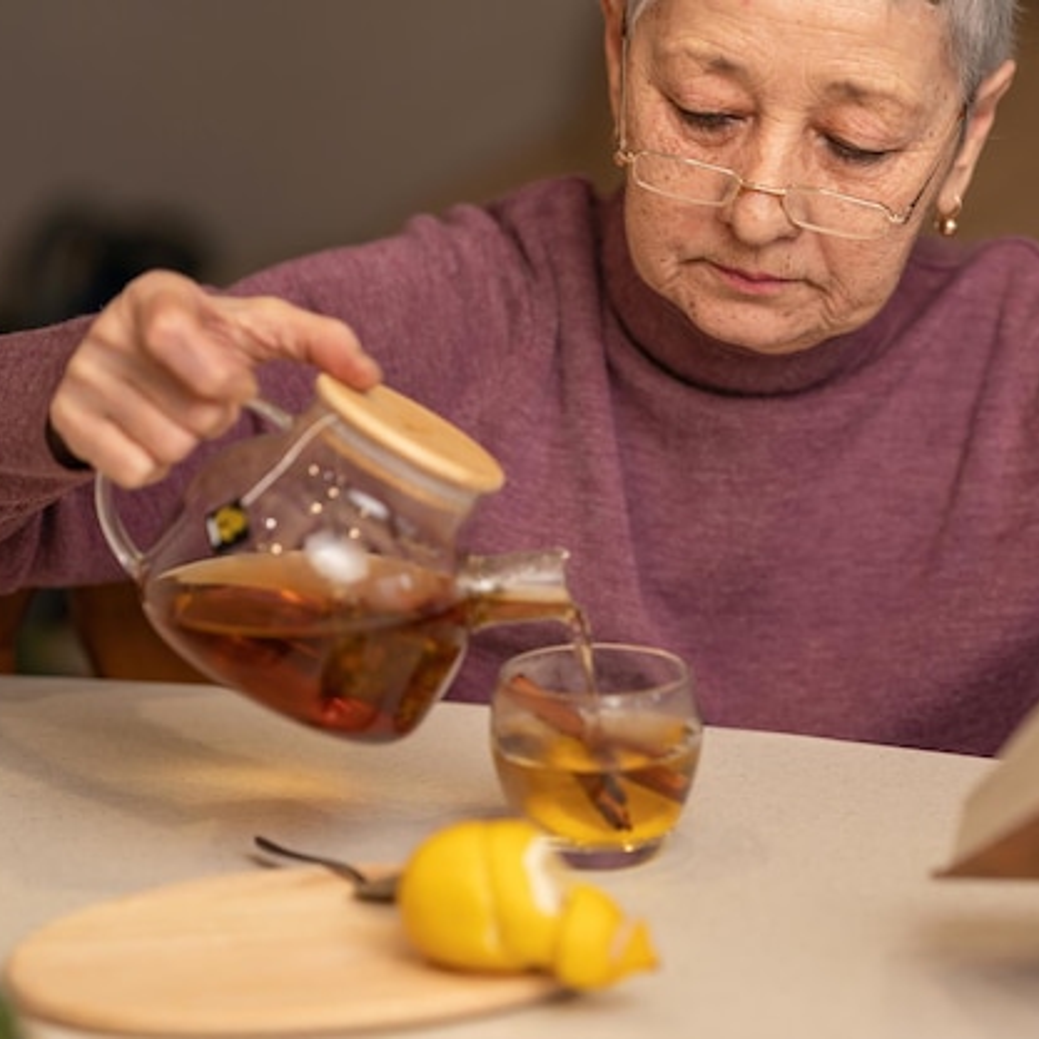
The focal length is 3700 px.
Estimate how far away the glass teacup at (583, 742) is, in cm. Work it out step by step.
Edge pixels: (596, 644), (596, 869)
Actual span: about 9.2 cm
Span in the image = 869 - 644 = 225 px
Depth = focal length * actual span / span in the image = 3700 * 9.2 / 225 = 151.3 cm
